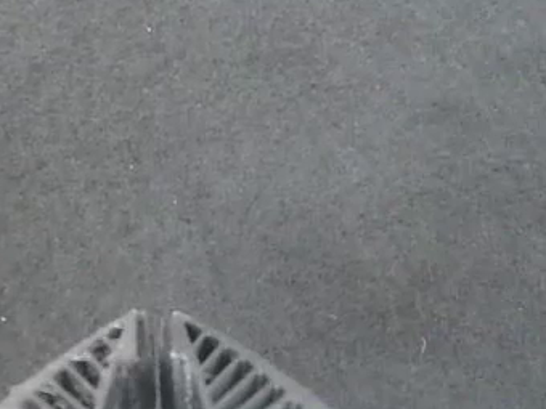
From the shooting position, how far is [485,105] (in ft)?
0.641

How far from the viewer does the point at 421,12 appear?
0.677 feet

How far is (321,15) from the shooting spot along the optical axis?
20.5 centimetres

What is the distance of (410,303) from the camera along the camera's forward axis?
0.174m

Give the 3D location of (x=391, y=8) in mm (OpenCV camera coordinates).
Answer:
(32, -54, 206)

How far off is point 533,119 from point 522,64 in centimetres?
1.6

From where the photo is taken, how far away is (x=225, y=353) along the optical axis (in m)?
0.115

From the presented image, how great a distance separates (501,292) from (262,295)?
0.057 metres

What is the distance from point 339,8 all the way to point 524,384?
11.0cm

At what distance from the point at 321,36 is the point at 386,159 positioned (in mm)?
40

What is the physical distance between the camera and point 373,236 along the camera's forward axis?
0.180 m

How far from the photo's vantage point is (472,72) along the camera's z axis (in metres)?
0.199

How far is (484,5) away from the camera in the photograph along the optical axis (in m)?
0.208

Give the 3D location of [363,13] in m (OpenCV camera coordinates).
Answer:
(0.025, -0.053, 0.206)

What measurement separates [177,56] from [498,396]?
11.9 centimetres

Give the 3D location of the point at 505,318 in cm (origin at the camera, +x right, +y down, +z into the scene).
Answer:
(5.5, 2.7, 17.3)

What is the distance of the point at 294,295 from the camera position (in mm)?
174

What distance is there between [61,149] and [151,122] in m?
0.024
